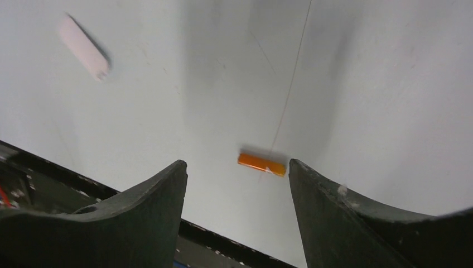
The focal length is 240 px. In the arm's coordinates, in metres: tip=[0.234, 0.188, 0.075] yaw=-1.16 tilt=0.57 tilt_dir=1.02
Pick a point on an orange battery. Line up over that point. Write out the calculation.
Orange battery: pixel (260, 164)
Spot straight below the gripper: (263, 126)
Offset right in the picture ≈ 0.000 m
Offset up in the picture ≈ -0.036 m
Picture right, in the arm's axes = (cos(yaw), sin(yaw)) = (cos(-1.16), sin(-1.16)) = (0.399, -0.917)
Picture up, in the arm's axes = (-sin(yaw), cos(yaw)) = (0.917, 0.399)
Move = offset right × picture right + offset up × picture up = 0.000 × (0.399, -0.917) + (-0.036) × (0.917, 0.399) = (-0.033, -0.014) m
Goal = tip + move = (0.234, 0.188) + (-0.033, -0.014) = (0.201, 0.174) m
Distance to move = √((-0.033)² + (-0.014)²) = 0.036 m
Already lined up (within 0.02 m)? 0.036 ≥ 0.02, so no
